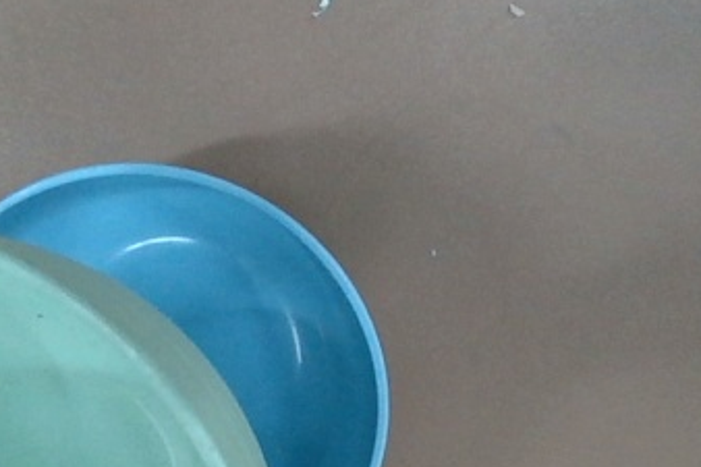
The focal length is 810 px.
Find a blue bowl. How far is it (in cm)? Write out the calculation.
Position in the image: (212, 254)
Edges: (75, 170), (382, 453)
Size in the image = √((382 - 75)² + (453 - 170)²) = 418 px
Physical size ≈ 11.3 cm
Depth = focal length · physical size / size in the image = 810 · 11.3 / 418 = 21.9 cm
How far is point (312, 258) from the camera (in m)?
0.231
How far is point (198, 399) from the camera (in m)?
0.134
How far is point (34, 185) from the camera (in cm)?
20.9
